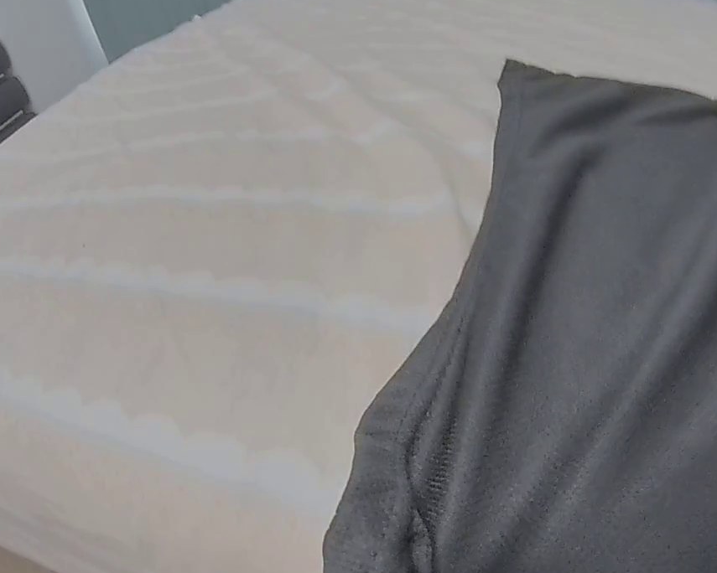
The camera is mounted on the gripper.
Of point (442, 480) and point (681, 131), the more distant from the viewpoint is point (681, 131).
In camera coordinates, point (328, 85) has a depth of 37.6 cm.
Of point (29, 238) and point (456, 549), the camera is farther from point (29, 238).
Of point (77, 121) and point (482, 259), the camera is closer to point (482, 259).
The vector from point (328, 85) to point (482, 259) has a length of 26.8 cm.
